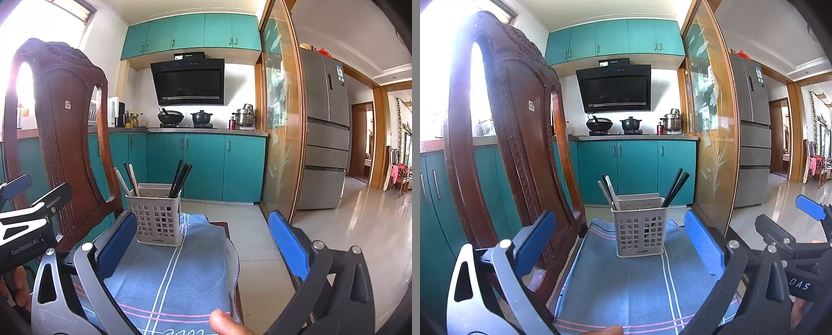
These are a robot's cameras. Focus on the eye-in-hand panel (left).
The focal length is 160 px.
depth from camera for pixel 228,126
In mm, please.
2063

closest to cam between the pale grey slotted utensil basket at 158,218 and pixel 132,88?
pale grey slotted utensil basket at 158,218

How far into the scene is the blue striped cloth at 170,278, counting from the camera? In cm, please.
29.8

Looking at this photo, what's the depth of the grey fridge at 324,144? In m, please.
1.333

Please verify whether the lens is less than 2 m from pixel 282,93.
yes

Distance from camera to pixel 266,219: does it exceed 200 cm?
no

